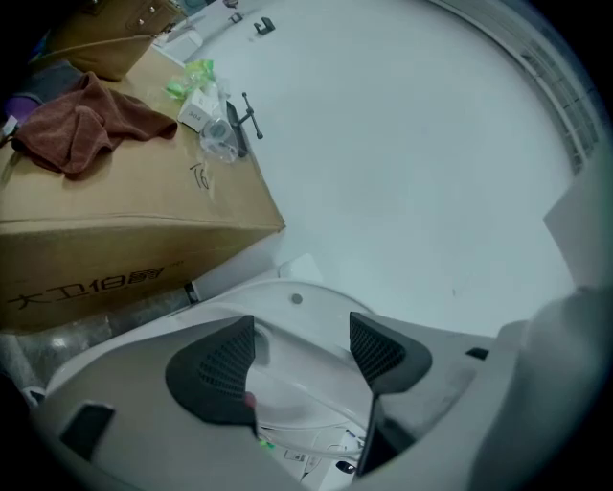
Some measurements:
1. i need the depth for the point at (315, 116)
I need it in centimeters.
36 centimeters
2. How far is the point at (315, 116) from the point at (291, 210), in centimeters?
31 centimeters
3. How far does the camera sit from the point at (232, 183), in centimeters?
28 centimeters
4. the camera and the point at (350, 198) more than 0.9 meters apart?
no
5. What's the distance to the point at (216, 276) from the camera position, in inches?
21 inches
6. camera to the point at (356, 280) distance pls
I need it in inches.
15 inches
